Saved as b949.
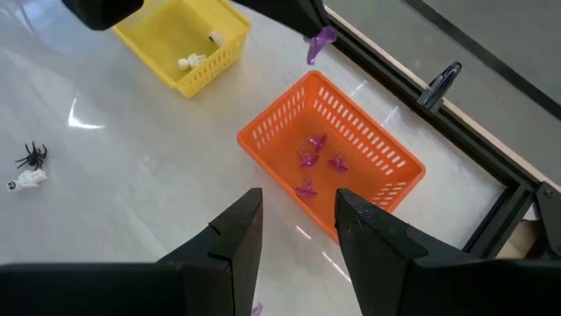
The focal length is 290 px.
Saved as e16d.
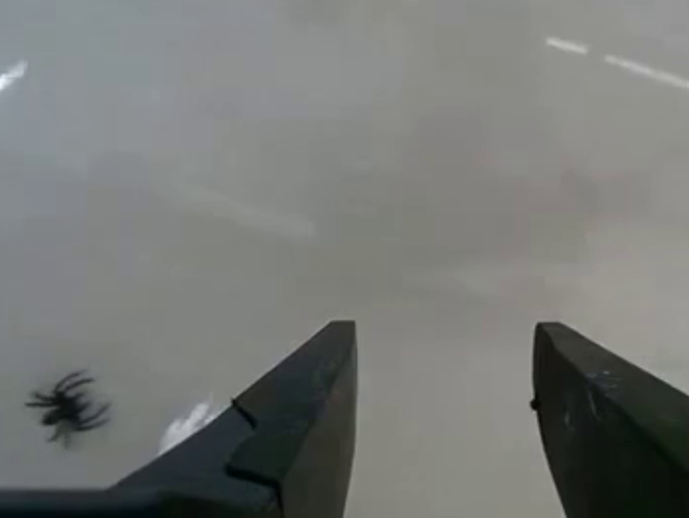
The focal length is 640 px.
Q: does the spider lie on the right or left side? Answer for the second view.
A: Left.
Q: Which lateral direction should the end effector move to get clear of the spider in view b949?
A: Right.
